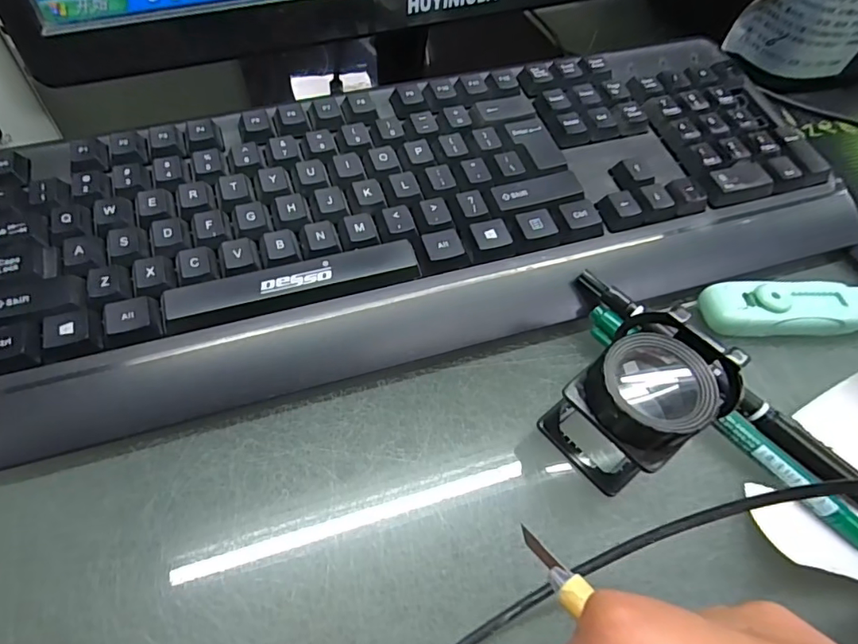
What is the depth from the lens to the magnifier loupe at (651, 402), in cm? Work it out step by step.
Opposite edges: (709, 342), (584, 476)
Physical size across the view ≈ 7.1 cm
Size in pixels = sqrt((709 - 584)^2 + (476 - 342)^2) = 183 px
Focal length ≈ 490 px
Distance from the camera = focal length * physical size / size in pixels = 490 * 7.1 / 183 = 19.0 cm
